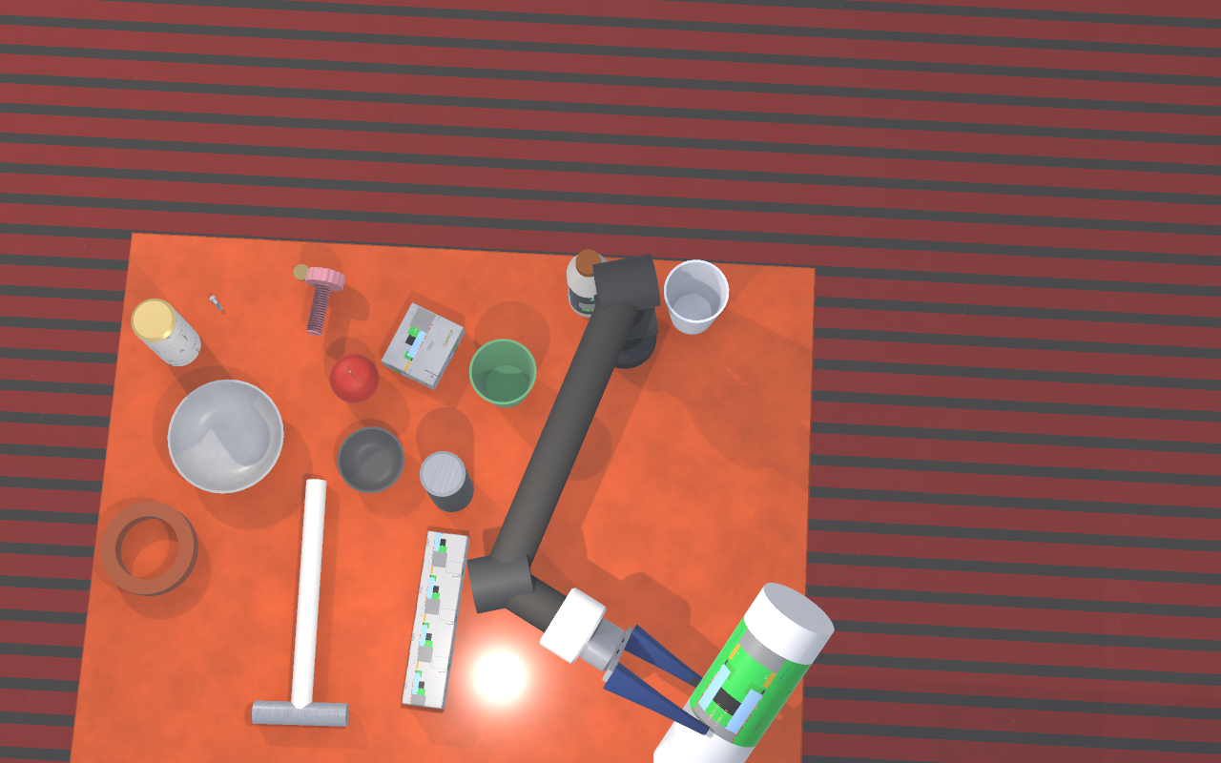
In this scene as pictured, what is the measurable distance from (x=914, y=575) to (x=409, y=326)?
1084 millimetres

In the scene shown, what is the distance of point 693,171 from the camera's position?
295.6cm

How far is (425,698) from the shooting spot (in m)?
2.012

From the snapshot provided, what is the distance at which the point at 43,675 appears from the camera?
2767 mm

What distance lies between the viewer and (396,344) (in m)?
2.113

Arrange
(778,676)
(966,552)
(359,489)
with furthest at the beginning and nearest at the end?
(966,552)
(359,489)
(778,676)

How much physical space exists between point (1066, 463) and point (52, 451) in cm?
167.9

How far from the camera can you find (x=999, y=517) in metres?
2.828

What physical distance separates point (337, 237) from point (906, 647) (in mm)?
1169

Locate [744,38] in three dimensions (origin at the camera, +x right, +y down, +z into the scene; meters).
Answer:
(0.234, -0.600, 3.009)

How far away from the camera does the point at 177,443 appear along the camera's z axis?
2.089m

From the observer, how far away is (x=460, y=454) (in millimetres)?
2111

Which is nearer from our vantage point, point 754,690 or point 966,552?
point 754,690

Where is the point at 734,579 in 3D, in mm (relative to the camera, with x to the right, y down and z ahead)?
(149, 239, 2079)

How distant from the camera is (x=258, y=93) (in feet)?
9.788

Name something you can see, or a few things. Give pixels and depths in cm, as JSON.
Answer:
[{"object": "cup", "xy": [503, 372], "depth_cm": 213.0}, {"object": "hammer", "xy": [306, 630], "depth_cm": 203.9}]

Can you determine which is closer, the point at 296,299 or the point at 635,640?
the point at 635,640

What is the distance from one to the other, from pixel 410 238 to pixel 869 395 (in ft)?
2.687
